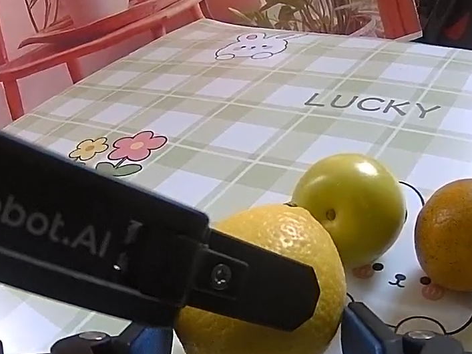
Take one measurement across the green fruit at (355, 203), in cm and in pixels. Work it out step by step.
Physical size ≈ 4.3 cm
Edge pixels: (320, 160), (390, 247)
Size in pixels = sqrt((390 - 320)^2 + (247 - 160)^2) = 112 px
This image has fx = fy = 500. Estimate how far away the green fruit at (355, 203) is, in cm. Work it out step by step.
Distance = focal length * physical size / size in pixels = 500 * 4.3 / 112 = 19.2 cm
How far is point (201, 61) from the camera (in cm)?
45.0
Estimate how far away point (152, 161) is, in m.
0.31
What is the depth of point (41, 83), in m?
0.81
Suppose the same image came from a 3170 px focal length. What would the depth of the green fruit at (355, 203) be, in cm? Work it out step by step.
Distance = focal length * physical size / size in pixels = 3170 * 4.3 / 112 = 121.7 cm
